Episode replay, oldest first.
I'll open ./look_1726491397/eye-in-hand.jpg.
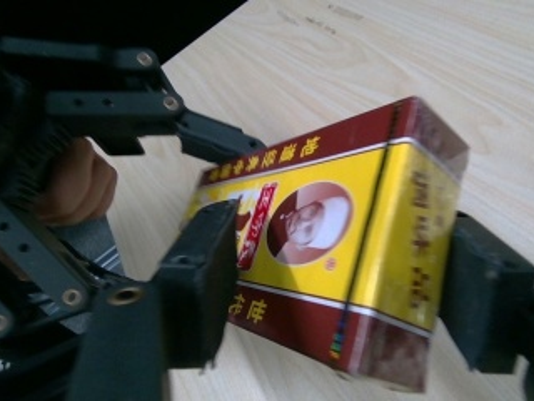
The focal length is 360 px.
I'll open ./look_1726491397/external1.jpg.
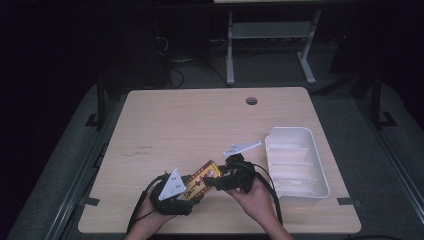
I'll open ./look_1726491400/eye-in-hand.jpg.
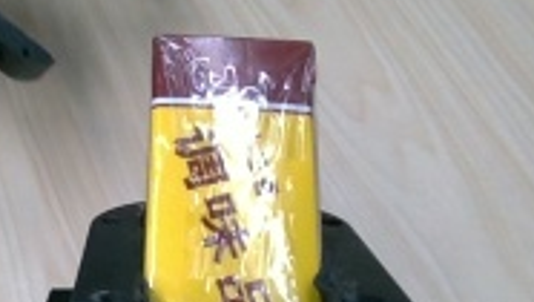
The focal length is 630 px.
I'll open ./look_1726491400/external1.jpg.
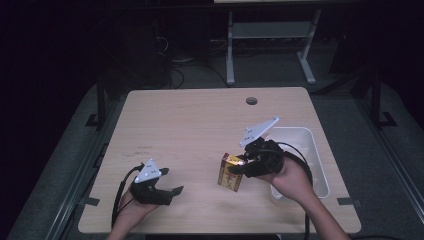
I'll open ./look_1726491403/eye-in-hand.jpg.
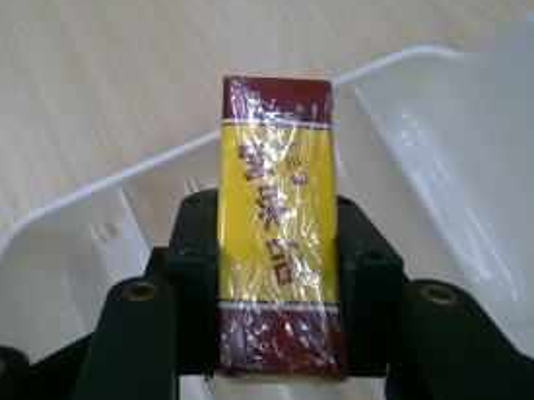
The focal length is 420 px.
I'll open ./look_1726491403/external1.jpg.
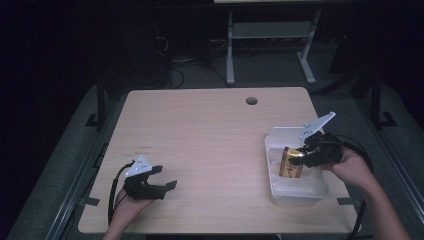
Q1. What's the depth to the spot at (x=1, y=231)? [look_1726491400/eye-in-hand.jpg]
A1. Approximately 28.1 centimetres.

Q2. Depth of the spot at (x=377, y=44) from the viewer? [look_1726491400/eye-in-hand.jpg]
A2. 34.9 centimetres, roughly.

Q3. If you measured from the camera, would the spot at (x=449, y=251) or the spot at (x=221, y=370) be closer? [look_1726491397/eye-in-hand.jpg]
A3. The spot at (x=449, y=251) is closest.

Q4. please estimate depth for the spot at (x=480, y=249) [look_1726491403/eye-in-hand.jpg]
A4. Close to 23.3 centimetres.

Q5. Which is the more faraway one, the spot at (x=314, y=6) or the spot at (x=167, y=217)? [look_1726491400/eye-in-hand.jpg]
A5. The spot at (x=314, y=6) is further away.

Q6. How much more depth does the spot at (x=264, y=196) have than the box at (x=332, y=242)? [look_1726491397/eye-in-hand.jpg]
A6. My estimate is 4.7 centimetres.

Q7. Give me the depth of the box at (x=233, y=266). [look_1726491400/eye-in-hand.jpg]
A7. I'd say 8.3 centimetres.

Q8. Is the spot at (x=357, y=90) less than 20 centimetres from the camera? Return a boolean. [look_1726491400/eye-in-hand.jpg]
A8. false

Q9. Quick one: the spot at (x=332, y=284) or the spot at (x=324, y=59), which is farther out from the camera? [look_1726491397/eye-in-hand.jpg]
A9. The spot at (x=324, y=59) is the farther one.

